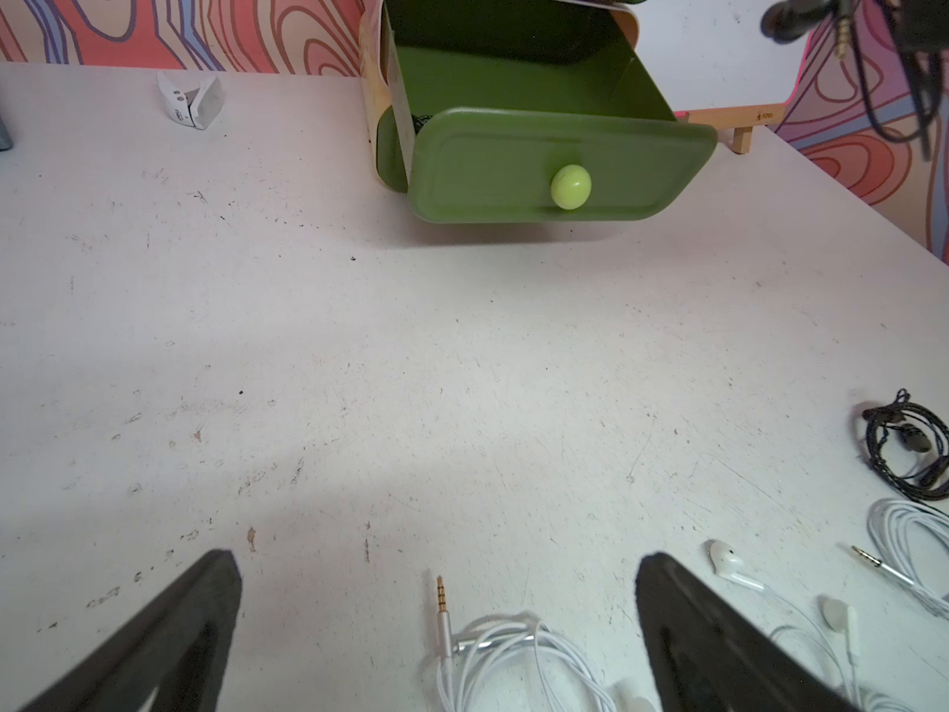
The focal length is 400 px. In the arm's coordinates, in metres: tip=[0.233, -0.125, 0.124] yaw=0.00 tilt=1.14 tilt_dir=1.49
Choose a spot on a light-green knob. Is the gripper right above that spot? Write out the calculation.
Light-green knob: pixel (573, 179)
Where the gripper would land: (404, 626)
Offset right in the picture ~ 0.079 m
Offset up in the picture ~ 0.201 m
Picture right, in the arm's axes = (cos(yaw), sin(yaw)) = (cos(0.00), sin(0.00)) = (1.000, 0.000)
Picture up, in the arm's axes = (-sin(yaw), cos(yaw)) = (0.000, 1.000)
Move = offset right * picture right + offset up * picture up = 0.079 * (1.000, 0.000) + 0.201 * (0.000, 1.000) = (0.079, 0.201) m
Goal = tip + move = (0.233, -0.125) + (0.079, 0.201) = (0.312, 0.076) m
Length of the move = sqrt(0.079**2 + 0.201**2) = 0.216 m
Lined up (within 0.02 m)? 0.216 >= 0.02, so no
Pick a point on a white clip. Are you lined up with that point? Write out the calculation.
White clip: pixel (193, 107)
Where the gripper would land: (404, 626)
Offset right in the picture ~ -0.213 m
Offset up in the picture ~ 0.360 m
Picture right, in the arm's axes = (cos(yaw), sin(yaw)) = (cos(0.00), sin(0.00)) = (1.000, 0.000)
Picture up, in the arm's axes = (-sin(yaw), cos(yaw)) = (0.000, 1.000)
Move = offset right * picture right + offset up * picture up = -0.213 * (1.000, 0.000) + 0.360 * (0.000, 1.000) = (-0.213, 0.360) m
Goal = tip + move = (0.233, -0.125) + (-0.213, 0.360) = (0.020, 0.235) m
Length of the move = sqrt((-0.213)**2 + 0.360**2) = 0.418 m
Lined up (within 0.02 m)? 0.418 >= 0.02, so no
